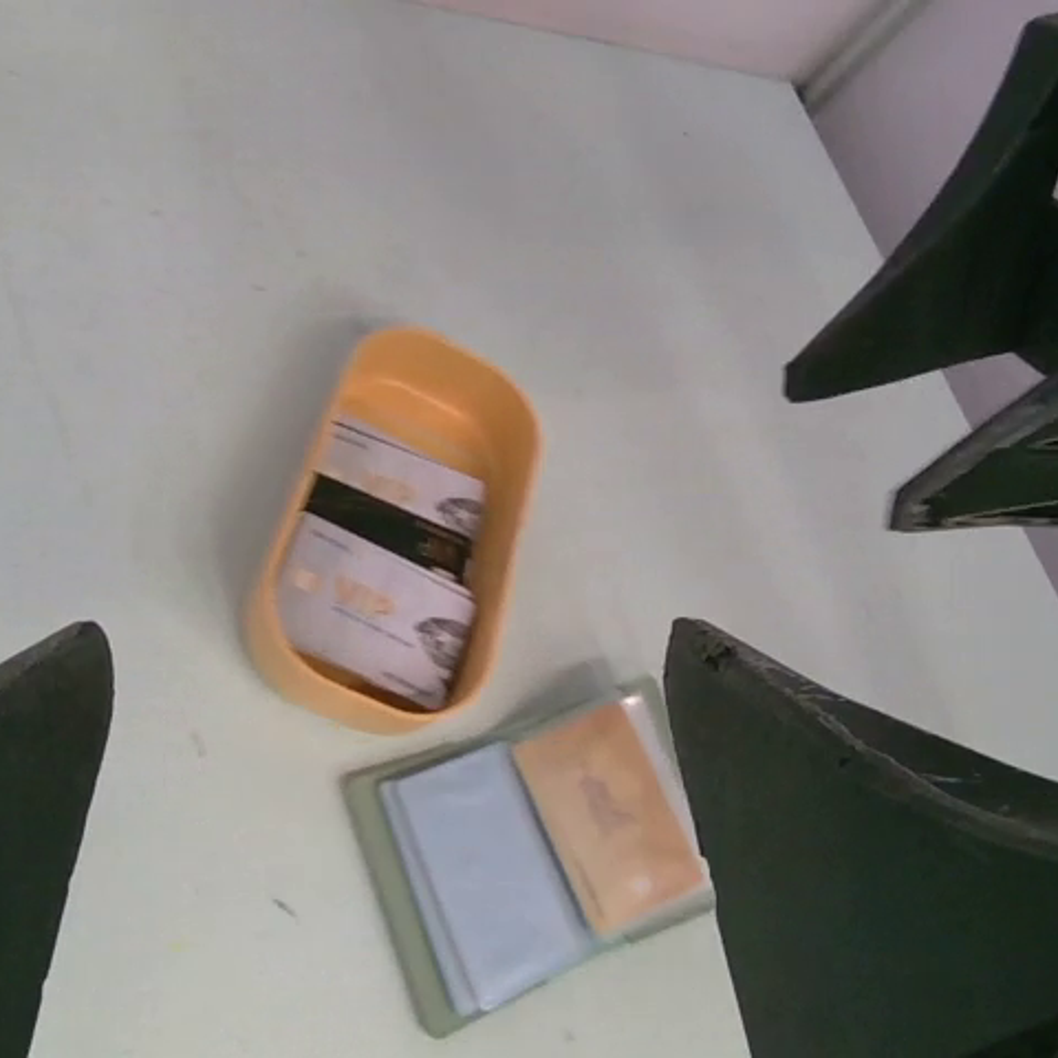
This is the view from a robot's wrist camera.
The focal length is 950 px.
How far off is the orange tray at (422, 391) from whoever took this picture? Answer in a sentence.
Its depth is about 48.7 centimeters.
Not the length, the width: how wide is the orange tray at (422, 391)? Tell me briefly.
Roughly 10.6 centimeters.
